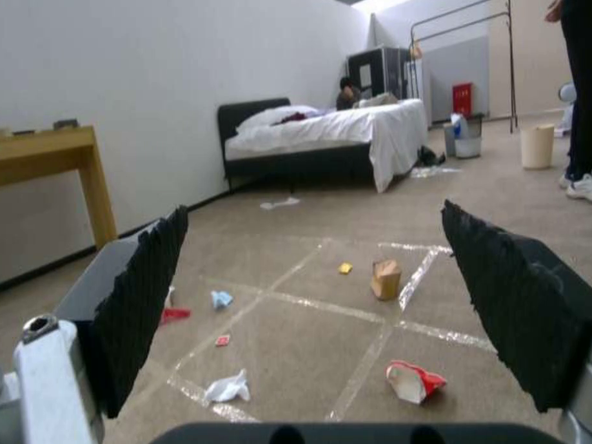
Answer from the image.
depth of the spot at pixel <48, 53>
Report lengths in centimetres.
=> Somewhere near 240.9 centimetres.
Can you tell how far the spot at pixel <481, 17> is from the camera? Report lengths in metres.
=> I'd say 5.667 metres.
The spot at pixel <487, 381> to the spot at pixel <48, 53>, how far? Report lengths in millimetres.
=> Just about 3196 millimetres.
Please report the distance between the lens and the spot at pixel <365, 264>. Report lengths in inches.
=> Close to 61.4 inches.
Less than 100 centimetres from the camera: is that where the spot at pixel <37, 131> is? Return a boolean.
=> False
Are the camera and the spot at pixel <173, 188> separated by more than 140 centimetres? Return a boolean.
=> True
